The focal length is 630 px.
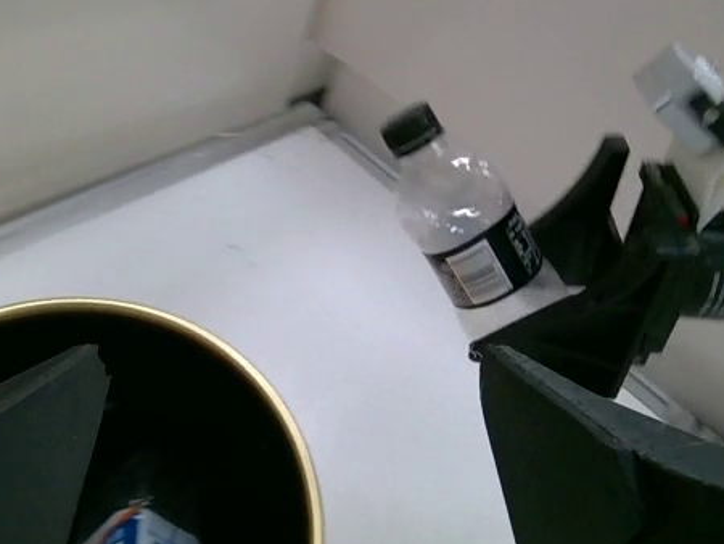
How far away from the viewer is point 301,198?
0.811 metres

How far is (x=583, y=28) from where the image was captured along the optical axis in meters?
0.689

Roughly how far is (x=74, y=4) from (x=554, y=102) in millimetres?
520

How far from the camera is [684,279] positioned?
30.0 cm

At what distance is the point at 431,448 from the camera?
637 millimetres

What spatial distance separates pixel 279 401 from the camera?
1.020 feet

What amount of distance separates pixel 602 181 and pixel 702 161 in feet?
0.219

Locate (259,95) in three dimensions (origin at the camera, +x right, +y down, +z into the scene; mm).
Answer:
(-143, -243, 870)

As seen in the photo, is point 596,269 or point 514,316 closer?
point 514,316

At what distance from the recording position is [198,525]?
1.228 feet

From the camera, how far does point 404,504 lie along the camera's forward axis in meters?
0.587

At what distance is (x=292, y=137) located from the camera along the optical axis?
0.888 meters

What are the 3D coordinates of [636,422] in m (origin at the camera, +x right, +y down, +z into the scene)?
(0.041, 0.023, 0.097)

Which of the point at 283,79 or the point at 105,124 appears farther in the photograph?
the point at 283,79

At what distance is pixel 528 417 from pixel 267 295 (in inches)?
23.14

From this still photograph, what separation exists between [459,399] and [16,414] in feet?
2.033

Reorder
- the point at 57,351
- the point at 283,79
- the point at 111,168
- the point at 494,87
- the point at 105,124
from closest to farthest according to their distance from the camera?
the point at 57,351 < the point at 105,124 < the point at 111,168 < the point at 494,87 < the point at 283,79
